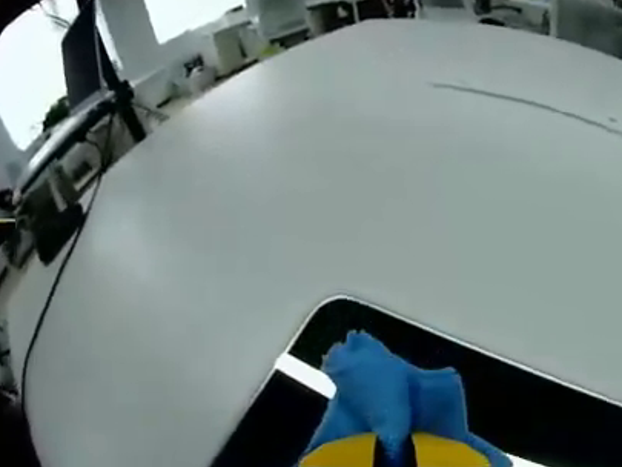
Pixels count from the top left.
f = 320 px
**Check the photo: how much farther is point (109, 291) than the white table @ (484, 192)? Answer in a sentence.**
How much farther point (109, 291) is than the white table @ (484, 192) from the camera: 4.5 cm.

**Any idea how far the blue cleaning cloth @ (392, 386) is from point (585, 148)? Answer in a sentence.**
The blue cleaning cloth @ (392, 386) and point (585, 148) sit about 29.1 cm from each other.

**Which is the more faraway one, the blue cleaning cloth @ (392, 386) or point (257, 99)? Answer in a sentence.**
Comparing point (257, 99) and the blue cleaning cloth @ (392, 386), the more distant object is point (257, 99).

**Tell me how far into the scene point (561, 194) sits, measured from the camera. Answer in a sentence.**
Relative to the camera, point (561, 194) sits at a depth of 18.5 cm.

**Please tell me the depth of point (435, 57) as seen from the camera. Answer in a sentence.**
From the viewpoint of this photo, point (435, 57) is 45.9 cm away.

**is point (149, 169) further away than 20 cm from cam
(Y/N)**
Y

**How far off is point (585, 148) from whoever took this picture? Answer in a sentence.**
The photo places point (585, 148) at a depth of 21.9 cm.

